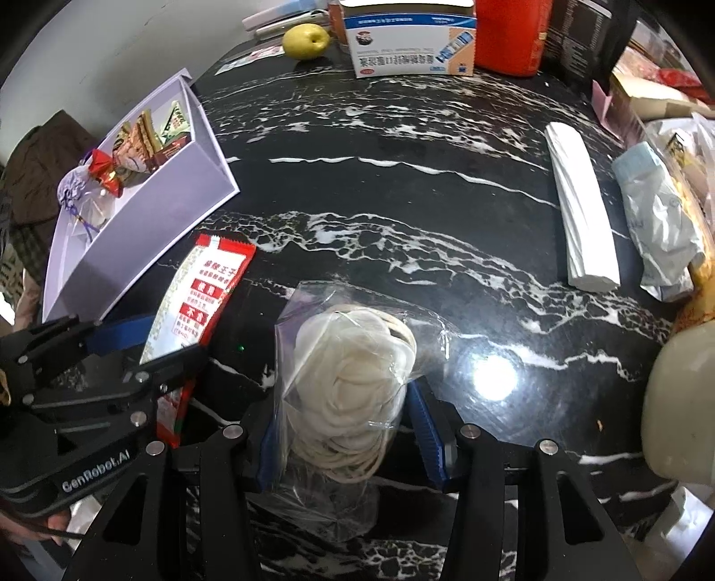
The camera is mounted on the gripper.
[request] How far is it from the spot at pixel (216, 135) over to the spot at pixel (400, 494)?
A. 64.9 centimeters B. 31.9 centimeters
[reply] B
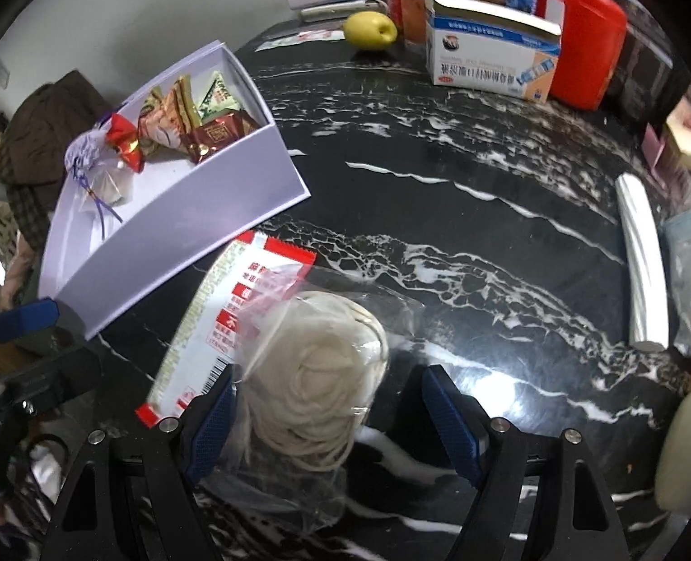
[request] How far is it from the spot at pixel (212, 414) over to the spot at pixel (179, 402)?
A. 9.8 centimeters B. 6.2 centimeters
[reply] B
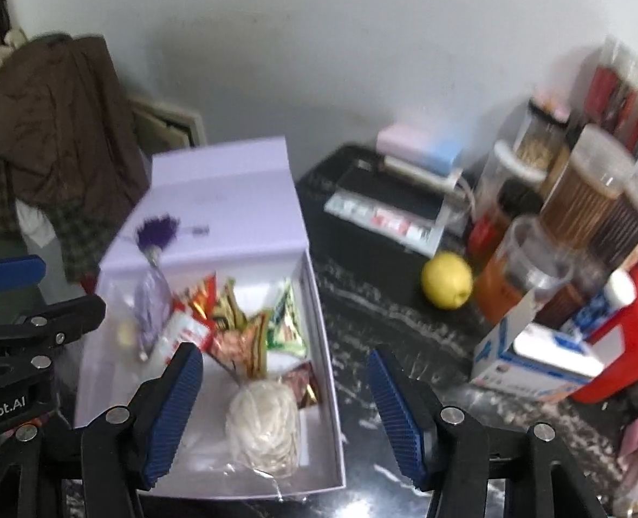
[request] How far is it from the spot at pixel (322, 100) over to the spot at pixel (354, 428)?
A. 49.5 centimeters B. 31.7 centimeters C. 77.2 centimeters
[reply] A
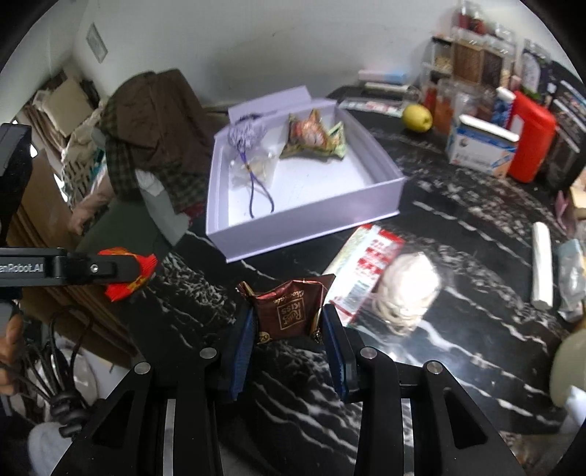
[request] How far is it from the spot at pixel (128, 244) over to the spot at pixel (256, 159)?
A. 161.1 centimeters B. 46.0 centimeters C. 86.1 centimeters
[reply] C
